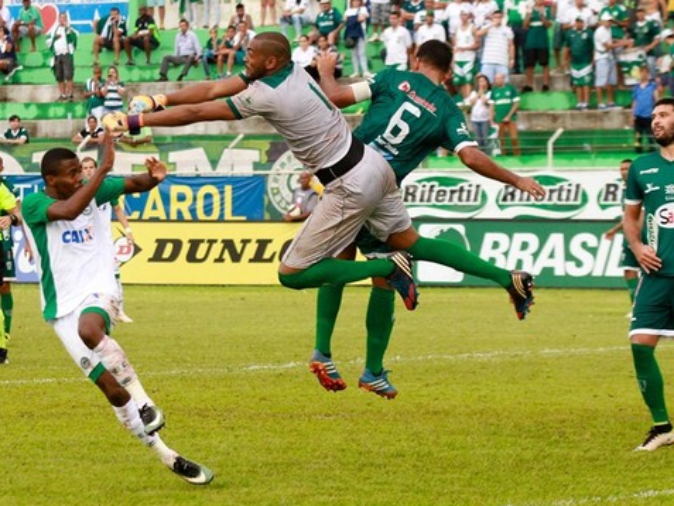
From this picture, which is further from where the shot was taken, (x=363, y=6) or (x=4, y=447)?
(x=363, y=6)

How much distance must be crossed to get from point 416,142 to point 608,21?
2185cm

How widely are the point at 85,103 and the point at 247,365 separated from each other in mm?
22865

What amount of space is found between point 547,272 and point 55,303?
19.3m

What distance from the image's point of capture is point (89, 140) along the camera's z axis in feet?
113

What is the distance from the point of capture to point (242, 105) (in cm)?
1093

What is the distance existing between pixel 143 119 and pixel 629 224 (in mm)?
4318

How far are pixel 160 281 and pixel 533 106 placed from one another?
32.6 ft

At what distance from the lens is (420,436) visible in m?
12.8

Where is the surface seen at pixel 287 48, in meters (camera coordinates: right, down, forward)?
(-0.36, -1.50, 11.22)

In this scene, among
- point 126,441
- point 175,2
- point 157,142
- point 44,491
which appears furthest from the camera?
point 175,2

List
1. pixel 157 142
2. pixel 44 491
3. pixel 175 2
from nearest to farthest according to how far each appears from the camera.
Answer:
pixel 44 491, pixel 157 142, pixel 175 2

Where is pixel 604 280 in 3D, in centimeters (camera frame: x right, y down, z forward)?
(504, 52, 2881)

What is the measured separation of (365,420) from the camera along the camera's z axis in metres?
13.7

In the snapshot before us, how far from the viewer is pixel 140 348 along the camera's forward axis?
772 inches

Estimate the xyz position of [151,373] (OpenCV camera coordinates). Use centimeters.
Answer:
(-206, 134, 1691)

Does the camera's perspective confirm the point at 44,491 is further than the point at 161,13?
No

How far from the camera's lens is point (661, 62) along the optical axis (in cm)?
3267

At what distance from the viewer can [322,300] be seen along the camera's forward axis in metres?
12.9

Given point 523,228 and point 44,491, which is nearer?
point 44,491

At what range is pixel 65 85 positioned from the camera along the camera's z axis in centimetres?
4024

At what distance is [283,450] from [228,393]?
11.2 feet

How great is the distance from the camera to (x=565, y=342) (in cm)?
2049
